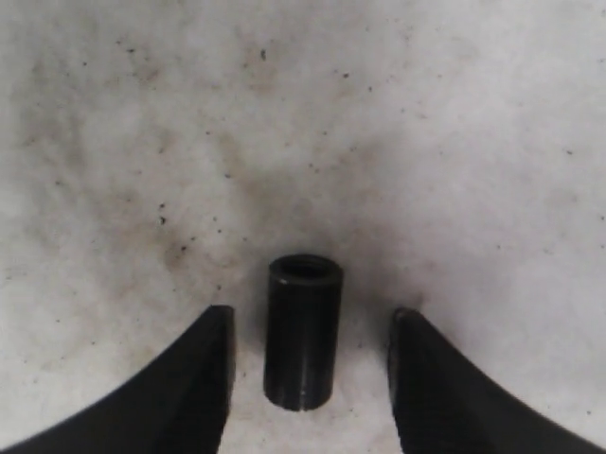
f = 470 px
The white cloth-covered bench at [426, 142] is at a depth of 11.1 cm.
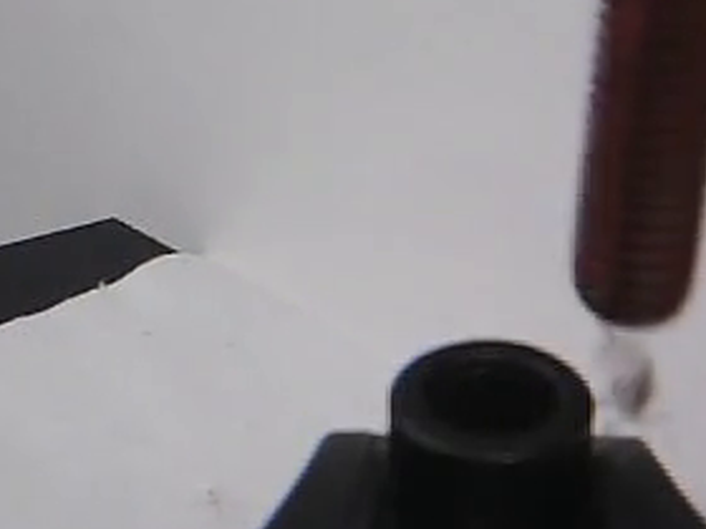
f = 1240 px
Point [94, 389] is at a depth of 73.1 cm.
